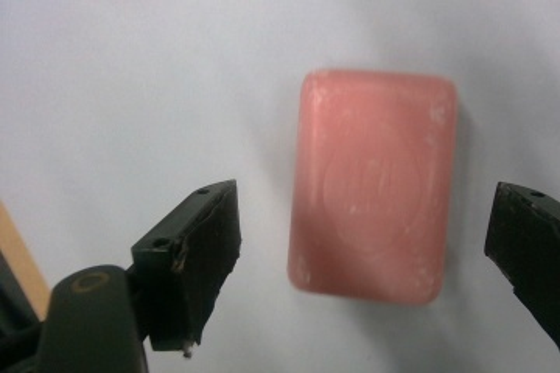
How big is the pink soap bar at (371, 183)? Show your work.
Actual size ≈ 7.6 cm
Edges: (361, 298), (382, 72)
Size in pixels = sqrt((382 - 361)^2 + (298 - 72)^2) = 227 px
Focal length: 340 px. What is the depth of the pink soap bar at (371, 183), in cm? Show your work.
Distance = focal length * actual size / size in pixels = 340 * 7.6 / 227 = 11.4 cm
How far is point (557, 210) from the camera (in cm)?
7.8
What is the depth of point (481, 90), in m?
0.137
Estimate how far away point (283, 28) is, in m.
0.141
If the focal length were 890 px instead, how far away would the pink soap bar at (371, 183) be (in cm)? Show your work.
Distance = focal length * actual size / size in pixels = 890 * 7.6 / 227 = 29.8 cm
